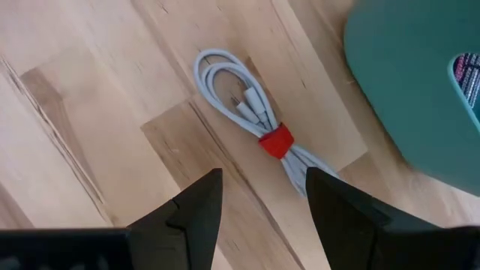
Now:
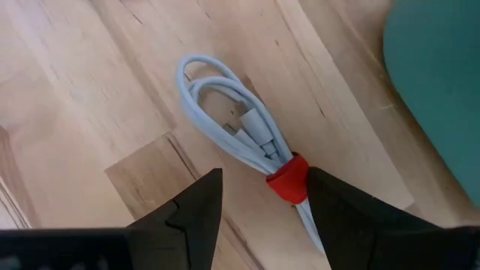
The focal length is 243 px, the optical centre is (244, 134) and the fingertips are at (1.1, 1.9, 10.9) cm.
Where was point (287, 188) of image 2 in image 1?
[273, 147]
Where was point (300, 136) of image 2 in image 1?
[288, 102]
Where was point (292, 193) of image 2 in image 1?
[278, 151]
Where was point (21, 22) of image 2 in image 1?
[69, 7]
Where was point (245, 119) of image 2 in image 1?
[246, 94]
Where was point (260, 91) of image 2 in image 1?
[258, 67]
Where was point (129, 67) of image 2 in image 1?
[157, 45]
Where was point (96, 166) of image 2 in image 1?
[133, 123]
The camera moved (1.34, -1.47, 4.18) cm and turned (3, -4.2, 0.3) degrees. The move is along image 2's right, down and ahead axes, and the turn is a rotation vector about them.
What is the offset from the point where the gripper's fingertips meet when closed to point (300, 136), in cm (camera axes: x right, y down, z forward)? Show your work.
In image 1: (288, 102)
Lens distortion: small
Without the rotation = (288, 102) rotated by (-3, 4.2, -0.3) degrees = (306, 114)
Parallax in y = 114 - 136 = -22 px
Pixels from centre = 114 - 134 = -20 px
Depth = (focal length × move down - pixels from centre × move ahead) / parallax = (243 × (-1.47) - (-20) × 4.18) / (-22) = (-357.21 - (-83.6)) / (-22) = -273.61 / (-22) = 12.4 cm
Right of the camera = (x - centre x) × depth / focal length = (300 - 244) × 12.4 / 243 = 2.9 cm
Down from the camera = (y - centre y) × depth / focal length = (136 - 134) × 12.4 / 243 = 0.1 cm
From the fingertips = (right, down, depth) - fingertips = (2.9, 0.1, 12.4) - (1.1, 1.9, 10.9) = (1.8, -1.8, 1.5) cm
Between the fingers? no
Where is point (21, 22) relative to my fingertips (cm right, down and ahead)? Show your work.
In image 1: (69, 7)
Lens distortion: small
Without the rotation = (69, 7) rotated by (-3, 4.2, -0.3) degrees = (98, 29)
Parallax in x = 98 - 21 = 77 px
Pixels from centre = 98 - 244 = -146 px
Depth = (focal length × move right - pixels from centre × move ahead) / parallax = (243 × 1.34 - (-146) × 4.18) / 77 = (325.62 - (-610.28)) / 77 = 935.9 / 77 = 12.2 cm
Right of the camera = (x - centre x) × depth / focal length = (21 - 244) × 12.2 / 243 = -11.2 cm
Down from the camera = (y - centre y) × depth / focal length = (22 - 134) × 12.2 / 243 = -5.6 cm
From the fingertips = (right, down, depth) - fingertips = (-11.2, -5.6, 12.2) - (1.1, 1.9, 10.9) = (-12.3, -7.5, 1.3) cm
Between the fingers? no
